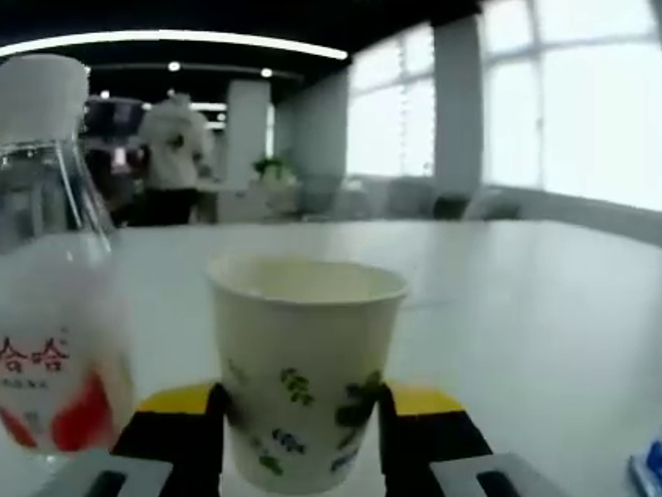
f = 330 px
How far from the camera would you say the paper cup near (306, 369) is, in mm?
82 millimetres

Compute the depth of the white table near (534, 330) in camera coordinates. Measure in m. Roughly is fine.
0.30 metres

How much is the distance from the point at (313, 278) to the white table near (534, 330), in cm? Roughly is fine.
30 centimetres

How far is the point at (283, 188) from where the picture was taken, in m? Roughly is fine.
3.03 metres

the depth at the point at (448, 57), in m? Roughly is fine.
2.68 metres

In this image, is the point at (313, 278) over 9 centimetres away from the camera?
yes

